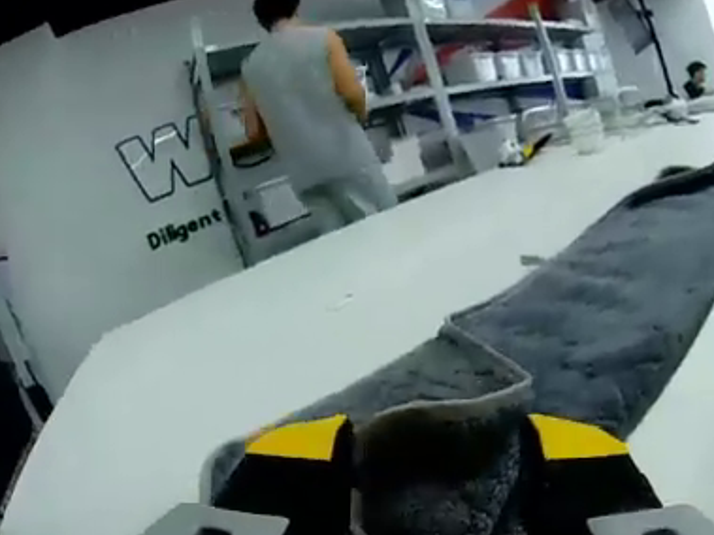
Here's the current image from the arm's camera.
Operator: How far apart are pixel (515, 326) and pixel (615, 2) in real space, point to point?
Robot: 93.2 inches.
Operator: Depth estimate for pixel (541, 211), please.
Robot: 22.7 inches.
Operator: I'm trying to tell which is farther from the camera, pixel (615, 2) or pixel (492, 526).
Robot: Pixel (615, 2).
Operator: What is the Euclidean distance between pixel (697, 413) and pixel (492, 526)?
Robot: 4.5 inches.
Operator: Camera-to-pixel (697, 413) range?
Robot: 5.1 inches.
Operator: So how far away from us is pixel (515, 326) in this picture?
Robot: 10.6 inches.
